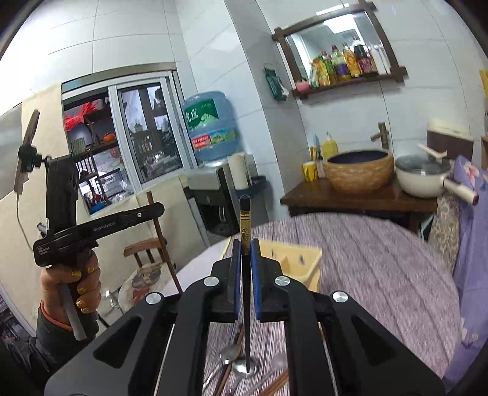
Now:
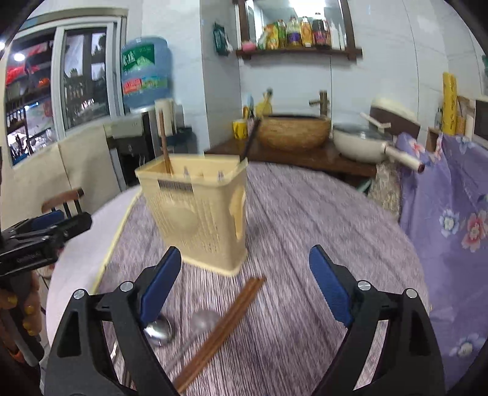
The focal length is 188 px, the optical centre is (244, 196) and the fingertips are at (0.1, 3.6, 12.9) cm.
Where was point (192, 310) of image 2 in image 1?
[274, 353]
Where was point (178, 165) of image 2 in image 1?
[266, 248]
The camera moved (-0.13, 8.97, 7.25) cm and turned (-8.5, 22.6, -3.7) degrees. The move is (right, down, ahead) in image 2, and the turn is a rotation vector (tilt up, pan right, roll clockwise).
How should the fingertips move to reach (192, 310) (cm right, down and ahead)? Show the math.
Match in image 1: (274, 353)
Lens distortion: too large to triangulate
Depth ≈ 20.4 cm
Right of the camera ≈ -6.7 cm
Down from the camera ≈ 14.8 cm
From the fingertips = (right, down, depth) - fingertips = (-6.7, 14.8, 20.4) - (0.1, 3.6, 12.9) = (-6.8, 11.2, 7.5) cm
If I closed now, would that point be between the fingertips? no
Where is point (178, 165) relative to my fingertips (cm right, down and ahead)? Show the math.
Match in image 1: (266, 248)
Lens distortion: small
Corrected for the turn = (266, 248) rotated by (8.5, -22.6, 3.7) degrees = (188, 219)
Disparity in y = 219 - 165 = 54 px
Pixels from centre = 219 - 196 = 23 px
Depth = (focal length × move down - pixels from centre × move ahead) / disparity = (188 × 8.97 - 23 × 7.25) / 54 = (1686.36 - 166.75) / 54 = 1519.61 / 54 = 28.1 cm
Right of the camera ≈ -10.4 cm
Down from the camera ≈ -4.9 cm
From the fingertips = (right, down, depth) - fingertips = (-10.4, -4.9, 28.1) - (0.1, 3.6, 12.9) = (-10.5, -8.5, 15.2) cm
If I closed now, would that point be between the fingertips? no
